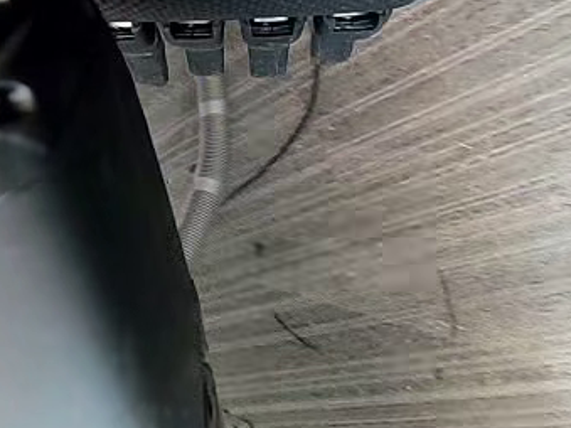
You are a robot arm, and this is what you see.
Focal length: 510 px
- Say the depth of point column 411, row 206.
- approx. 70.5 centimeters
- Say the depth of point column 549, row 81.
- approx. 58.5 centimeters
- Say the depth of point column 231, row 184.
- approx. 84.1 centimeters
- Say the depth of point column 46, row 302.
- approx. 5.7 centimeters
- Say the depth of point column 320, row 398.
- approx. 86.1 centimeters
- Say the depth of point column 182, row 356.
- approx. 8.0 centimeters
